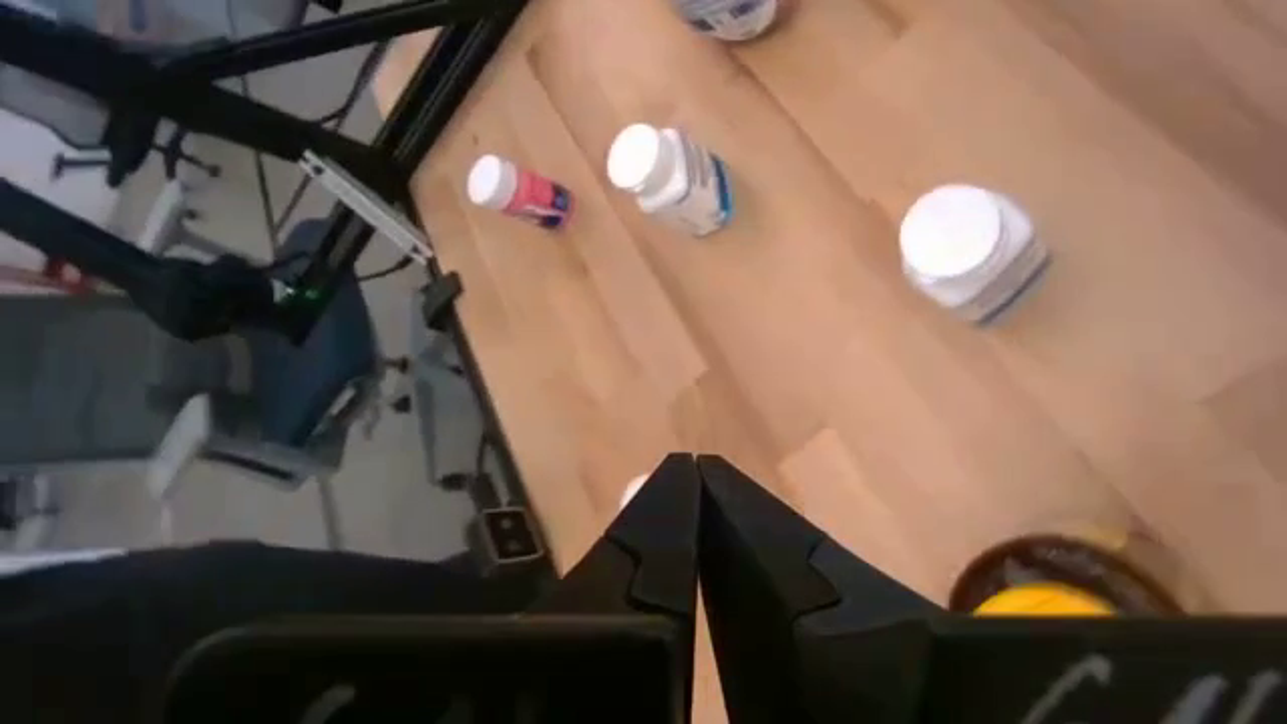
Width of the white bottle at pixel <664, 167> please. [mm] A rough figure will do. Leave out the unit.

51

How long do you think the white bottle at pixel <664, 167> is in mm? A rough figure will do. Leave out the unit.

90

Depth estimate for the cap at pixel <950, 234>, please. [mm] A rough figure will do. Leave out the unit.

264

